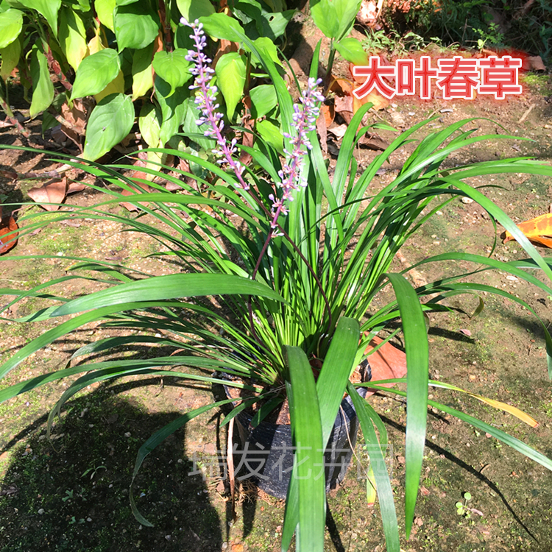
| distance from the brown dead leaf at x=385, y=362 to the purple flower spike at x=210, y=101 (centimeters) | 53.6 |
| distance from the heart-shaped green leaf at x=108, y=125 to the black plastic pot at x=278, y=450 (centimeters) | 70.4 |
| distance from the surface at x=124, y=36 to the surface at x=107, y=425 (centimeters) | 59.3 |
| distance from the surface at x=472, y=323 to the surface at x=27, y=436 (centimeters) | 68.4 |
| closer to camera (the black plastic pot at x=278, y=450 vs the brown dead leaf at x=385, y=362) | black plastic pot |
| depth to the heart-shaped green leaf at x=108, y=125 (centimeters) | 130.7 |
